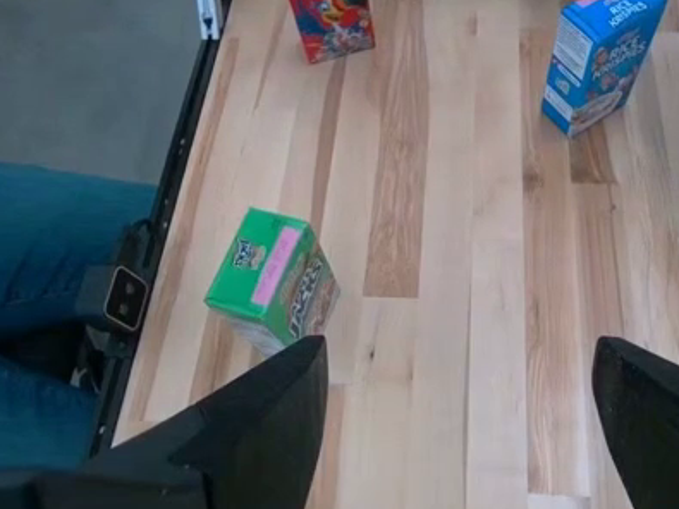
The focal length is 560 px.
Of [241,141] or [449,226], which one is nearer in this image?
[449,226]

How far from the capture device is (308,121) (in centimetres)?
57.3

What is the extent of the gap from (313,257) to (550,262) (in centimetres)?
20.6

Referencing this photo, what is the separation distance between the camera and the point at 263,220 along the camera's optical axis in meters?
0.380

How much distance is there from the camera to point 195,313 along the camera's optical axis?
0.499 metres

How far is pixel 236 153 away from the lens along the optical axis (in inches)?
22.45

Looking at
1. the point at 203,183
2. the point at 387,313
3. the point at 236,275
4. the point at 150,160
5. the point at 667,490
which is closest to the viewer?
the point at 667,490

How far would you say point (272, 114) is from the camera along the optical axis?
58.6 centimetres

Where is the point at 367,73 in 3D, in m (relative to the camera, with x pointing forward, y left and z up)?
(0.590, -0.031, 0.191)

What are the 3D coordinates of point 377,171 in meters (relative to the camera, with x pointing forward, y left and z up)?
(0.532, -0.038, 0.079)

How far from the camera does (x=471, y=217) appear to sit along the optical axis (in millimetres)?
491

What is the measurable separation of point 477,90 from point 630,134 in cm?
15.6

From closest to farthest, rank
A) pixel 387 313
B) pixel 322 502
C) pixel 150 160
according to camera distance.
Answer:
1. pixel 322 502
2. pixel 387 313
3. pixel 150 160

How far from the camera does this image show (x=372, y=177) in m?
0.529

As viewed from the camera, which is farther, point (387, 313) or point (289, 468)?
point (387, 313)

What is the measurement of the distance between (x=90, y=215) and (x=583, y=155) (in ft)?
1.781

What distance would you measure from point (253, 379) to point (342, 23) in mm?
543

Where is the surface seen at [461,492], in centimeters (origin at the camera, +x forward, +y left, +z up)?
(39.2, -8.9, -17.4)

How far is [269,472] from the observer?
7.5 centimetres

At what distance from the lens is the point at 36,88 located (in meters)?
1.918

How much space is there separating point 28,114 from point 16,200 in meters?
1.384

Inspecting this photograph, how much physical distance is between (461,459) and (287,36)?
47.9cm

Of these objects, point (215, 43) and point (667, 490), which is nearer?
point (667, 490)
